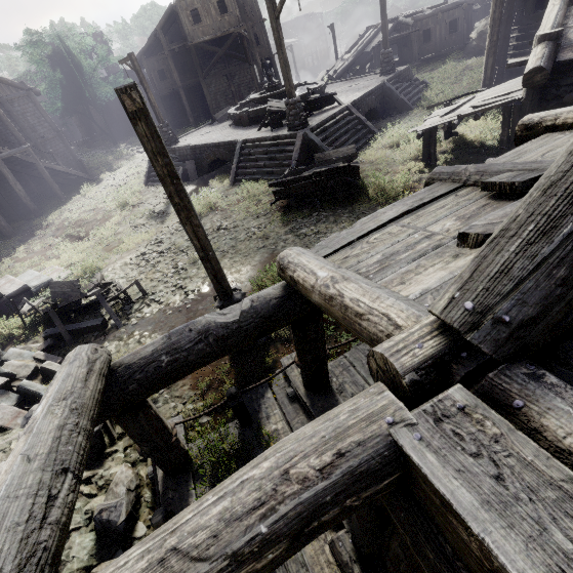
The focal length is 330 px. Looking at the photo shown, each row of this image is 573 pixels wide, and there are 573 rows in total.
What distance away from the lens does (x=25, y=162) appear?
887 inches

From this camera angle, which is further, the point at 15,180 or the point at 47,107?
the point at 47,107

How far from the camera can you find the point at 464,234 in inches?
86.2

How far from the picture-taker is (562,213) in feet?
4.30

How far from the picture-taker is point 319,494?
1299 millimetres

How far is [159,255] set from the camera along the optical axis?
38.9 ft

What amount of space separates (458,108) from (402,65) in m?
24.9

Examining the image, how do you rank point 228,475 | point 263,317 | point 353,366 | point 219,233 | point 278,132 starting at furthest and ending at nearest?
point 278,132
point 219,233
point 353,366
point 228,475
point 263,317

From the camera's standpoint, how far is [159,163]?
483cm

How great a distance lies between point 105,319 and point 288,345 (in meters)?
5.56

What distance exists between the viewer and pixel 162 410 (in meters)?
6.17

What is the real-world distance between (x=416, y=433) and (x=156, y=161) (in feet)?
16.0

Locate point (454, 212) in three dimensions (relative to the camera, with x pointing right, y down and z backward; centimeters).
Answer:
(164, -71, -319)

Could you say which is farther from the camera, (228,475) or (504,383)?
(228,475)

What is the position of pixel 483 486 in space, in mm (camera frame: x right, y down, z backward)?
(673, 683, -1088)

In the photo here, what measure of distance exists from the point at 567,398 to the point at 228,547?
4.67 feet

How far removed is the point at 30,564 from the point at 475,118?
41.5ft

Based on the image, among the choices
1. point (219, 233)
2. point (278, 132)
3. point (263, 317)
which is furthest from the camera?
point (278, 132)

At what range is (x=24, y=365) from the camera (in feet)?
25.5

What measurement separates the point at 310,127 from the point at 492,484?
49.6 ft

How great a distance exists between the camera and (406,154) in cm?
1324

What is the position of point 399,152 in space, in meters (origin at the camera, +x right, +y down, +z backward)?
(4.63, -5.46, -13.55)

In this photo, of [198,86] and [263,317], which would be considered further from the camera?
[198,86]
